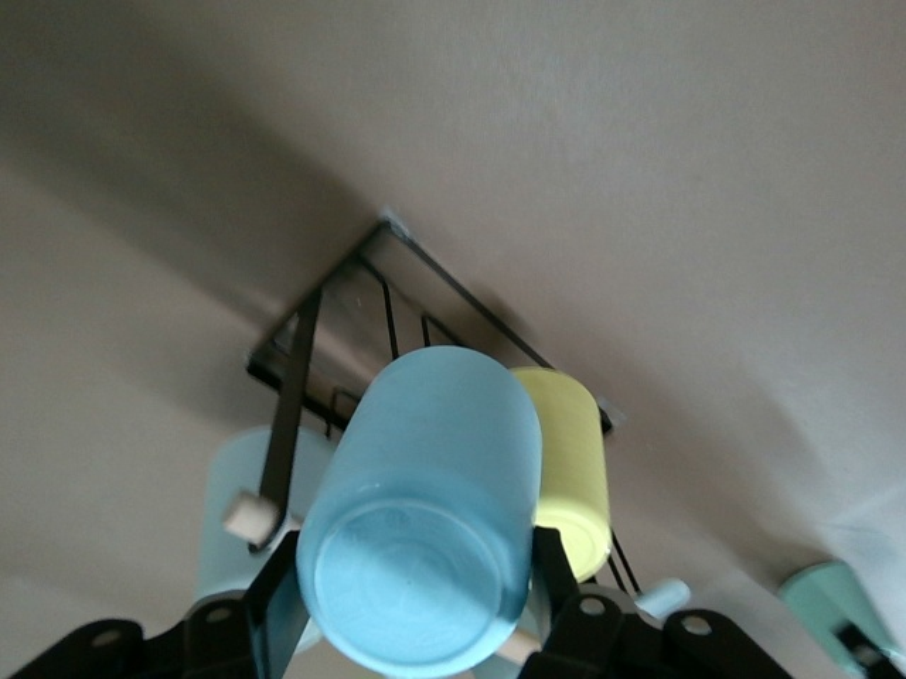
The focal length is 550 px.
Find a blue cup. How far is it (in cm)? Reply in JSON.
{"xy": [416, 538], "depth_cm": 12.4}
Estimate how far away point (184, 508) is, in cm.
41.6
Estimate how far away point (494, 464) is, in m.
0.138
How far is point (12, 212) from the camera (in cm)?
28.4
